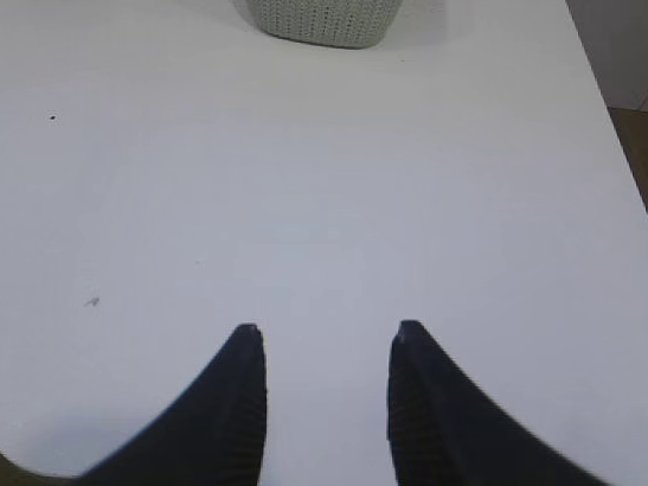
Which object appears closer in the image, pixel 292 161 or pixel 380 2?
pixel 292 161

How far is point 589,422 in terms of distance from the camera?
1.150 feet

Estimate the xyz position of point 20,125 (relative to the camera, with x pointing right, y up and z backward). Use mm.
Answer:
(-216, 84, -417)

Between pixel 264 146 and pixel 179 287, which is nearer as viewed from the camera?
pixel 179 287

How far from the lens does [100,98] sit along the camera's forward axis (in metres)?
0.442

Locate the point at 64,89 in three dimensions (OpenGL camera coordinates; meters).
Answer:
(-0.197, 0.117, -0.442)

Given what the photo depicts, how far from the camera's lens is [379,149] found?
0.453 metres

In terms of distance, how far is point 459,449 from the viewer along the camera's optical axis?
0.245 ft

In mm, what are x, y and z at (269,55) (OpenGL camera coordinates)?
(-47, 163, -498)

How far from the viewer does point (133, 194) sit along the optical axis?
39.8 cm

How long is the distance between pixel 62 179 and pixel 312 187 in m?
0.170

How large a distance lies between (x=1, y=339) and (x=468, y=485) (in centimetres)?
33.1

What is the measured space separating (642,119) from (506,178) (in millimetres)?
1578

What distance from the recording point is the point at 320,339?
35.7cm

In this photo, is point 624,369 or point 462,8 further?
point 462,8

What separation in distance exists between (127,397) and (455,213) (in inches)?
9.90

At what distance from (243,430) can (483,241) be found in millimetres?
348

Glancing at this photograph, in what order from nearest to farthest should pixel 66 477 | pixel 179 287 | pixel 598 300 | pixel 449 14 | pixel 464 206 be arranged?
pixel 66 477
pixel 179 287
pixel 598 300
pixel 464 206
pixel 449 14

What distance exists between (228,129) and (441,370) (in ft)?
1.232

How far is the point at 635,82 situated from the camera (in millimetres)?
1601

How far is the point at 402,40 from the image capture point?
1.756 feet

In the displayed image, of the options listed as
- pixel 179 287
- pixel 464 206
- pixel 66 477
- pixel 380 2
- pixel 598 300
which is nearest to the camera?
pixel 66 477

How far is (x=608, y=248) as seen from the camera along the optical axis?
1.399 ft
